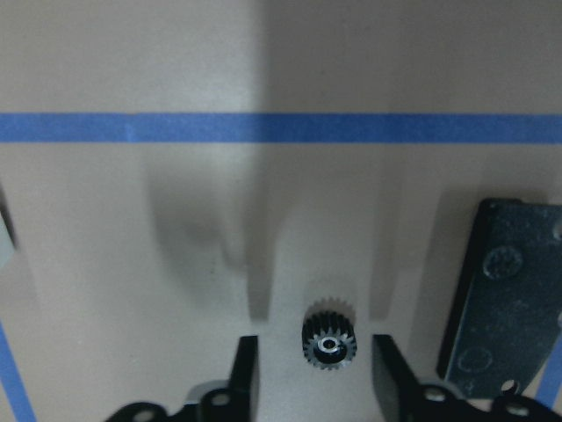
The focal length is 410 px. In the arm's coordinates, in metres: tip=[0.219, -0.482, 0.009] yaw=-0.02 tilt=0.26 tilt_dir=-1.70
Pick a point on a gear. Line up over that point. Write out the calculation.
Gear: at (328, 336)
Going straight down, the gripper lands at: (314, 350)
Error right in the picture ~ 0.005 m
Error up in the picture ~ 0.007 m
Picture right, in the arm's axes = (cos(yaw), sin(yaw)) = (cos(-0.02), sin(-0.02)) = (1.000, -0.020)
Picture up, in the arm's axes = (-sin(yaw), cos(yaw)) = (0.020, 1.000)
Move = error right * picture right + error up * picture up = 0.005 * (1.000, -0.020) + 0.007 * (0.020, 1.000) = (0.005, 0.007) m
Goal = tip + move = (0.219, -0.482) + (0.005, 0.007) = (0.224, -0.475) m
Length of the move = sqrt(0.005**2 + 0.007**2) = 0.009 m
Lined up to begin with (within 0.02 m)? 0.009 < 0.02, so yes
